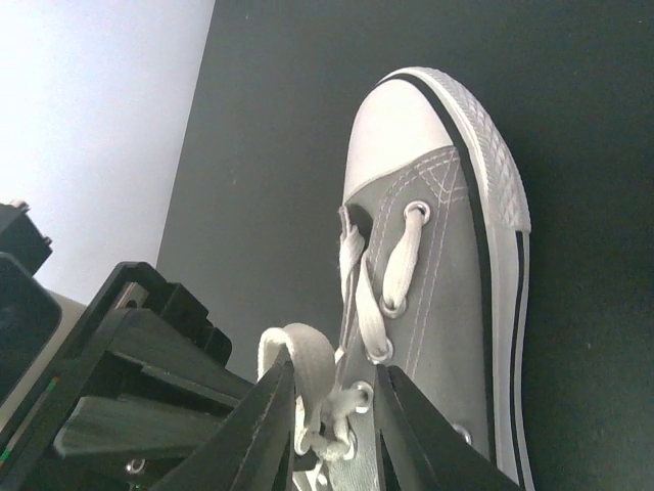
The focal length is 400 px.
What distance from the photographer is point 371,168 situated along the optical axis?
0.167 metres

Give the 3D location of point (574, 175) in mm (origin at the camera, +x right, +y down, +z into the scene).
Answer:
(90, -26, 142)

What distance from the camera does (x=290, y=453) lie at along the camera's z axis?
0.087 m

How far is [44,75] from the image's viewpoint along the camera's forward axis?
59.4 cm

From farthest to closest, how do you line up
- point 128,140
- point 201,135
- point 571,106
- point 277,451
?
1. point 128,140
2. point 201,135
3. point 571,106
4. point 277,451

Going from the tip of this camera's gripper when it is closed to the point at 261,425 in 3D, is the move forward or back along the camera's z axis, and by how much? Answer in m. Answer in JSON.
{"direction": "back", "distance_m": 0.032}

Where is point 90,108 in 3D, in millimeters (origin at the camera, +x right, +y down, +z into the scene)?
(-371, -219, 631)

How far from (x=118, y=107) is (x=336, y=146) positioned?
1.763 feet

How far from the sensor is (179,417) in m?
0.126

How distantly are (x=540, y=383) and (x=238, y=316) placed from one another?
0.265 metres

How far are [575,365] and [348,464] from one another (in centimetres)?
8.2

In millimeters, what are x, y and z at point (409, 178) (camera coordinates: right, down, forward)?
(31, -25, 146)

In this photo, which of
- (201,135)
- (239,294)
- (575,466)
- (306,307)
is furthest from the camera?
(201,135)

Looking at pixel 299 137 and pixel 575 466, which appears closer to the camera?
pixel 575 466

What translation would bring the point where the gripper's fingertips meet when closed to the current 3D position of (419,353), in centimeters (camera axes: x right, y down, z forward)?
(2.8, 0.1, 3.2)

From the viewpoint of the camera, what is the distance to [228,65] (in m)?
0.516

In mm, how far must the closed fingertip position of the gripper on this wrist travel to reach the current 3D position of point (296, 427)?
35

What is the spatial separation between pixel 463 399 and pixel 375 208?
7.4 centimetres

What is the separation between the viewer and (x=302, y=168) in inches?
12.05

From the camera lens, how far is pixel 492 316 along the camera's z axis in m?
0.130

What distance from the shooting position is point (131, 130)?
0.667 metres

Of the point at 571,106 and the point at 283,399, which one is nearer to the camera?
the point at 283,399

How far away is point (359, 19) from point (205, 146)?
0.321 meters

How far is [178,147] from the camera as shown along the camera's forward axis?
0.712 metres

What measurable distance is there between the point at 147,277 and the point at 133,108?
0.593m

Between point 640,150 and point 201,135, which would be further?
point 201,135

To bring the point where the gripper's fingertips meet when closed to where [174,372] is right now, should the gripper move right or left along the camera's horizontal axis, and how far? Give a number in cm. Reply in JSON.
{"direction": "left", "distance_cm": 5.3}
